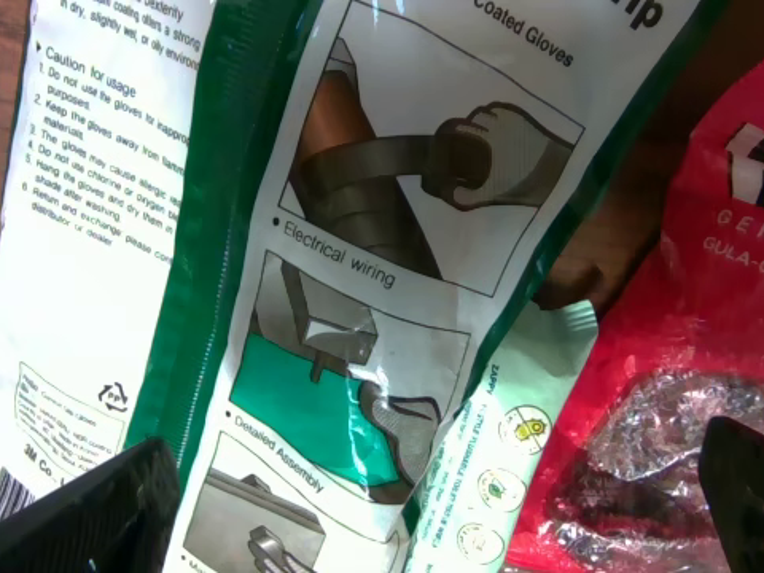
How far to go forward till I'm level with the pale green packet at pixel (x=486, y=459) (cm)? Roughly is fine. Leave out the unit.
3
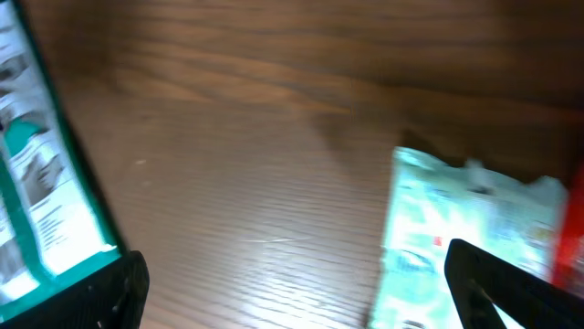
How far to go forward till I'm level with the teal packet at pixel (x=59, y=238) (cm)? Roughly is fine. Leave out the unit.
12
